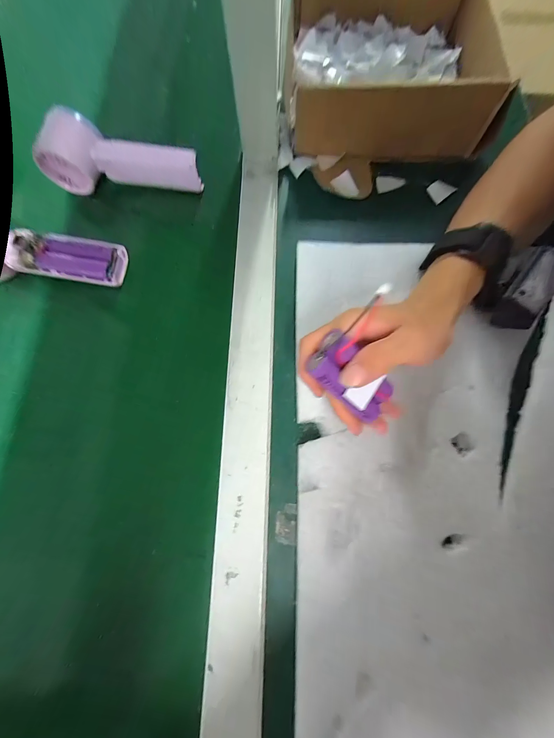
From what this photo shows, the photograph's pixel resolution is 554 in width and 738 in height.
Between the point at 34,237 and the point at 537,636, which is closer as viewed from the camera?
the point at 537,636

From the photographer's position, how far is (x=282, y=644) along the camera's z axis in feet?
0.689

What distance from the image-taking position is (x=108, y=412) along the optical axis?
0.575m

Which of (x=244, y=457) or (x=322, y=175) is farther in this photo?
(x=322, y=175)

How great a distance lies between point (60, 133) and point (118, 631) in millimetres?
612

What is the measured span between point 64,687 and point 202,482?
1.007ft

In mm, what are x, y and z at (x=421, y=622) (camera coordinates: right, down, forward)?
(103, 182, 207)

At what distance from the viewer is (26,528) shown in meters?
0.451

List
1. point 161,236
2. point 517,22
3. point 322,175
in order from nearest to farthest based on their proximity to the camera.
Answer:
point 322,175 → point 161,236 → point 517,22

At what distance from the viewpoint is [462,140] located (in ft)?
1.003

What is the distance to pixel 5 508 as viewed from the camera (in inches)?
17.45

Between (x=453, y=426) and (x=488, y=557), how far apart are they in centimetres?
9.6

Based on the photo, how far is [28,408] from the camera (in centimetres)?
49.9

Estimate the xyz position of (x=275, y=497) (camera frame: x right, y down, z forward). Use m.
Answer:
(-0.001, 0.106, 0.240)

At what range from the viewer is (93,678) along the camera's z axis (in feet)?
1.158

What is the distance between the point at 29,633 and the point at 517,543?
556 mm

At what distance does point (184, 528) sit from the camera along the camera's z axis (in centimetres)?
54.4

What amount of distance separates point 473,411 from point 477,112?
286 millimetres

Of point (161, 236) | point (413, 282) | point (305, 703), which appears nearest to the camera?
point (305, 703)

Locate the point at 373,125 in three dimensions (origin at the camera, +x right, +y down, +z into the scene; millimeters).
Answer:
(98, -247, 293)

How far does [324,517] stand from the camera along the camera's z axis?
0.227 metres

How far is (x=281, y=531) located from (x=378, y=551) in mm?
76

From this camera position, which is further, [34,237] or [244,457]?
[34,237]
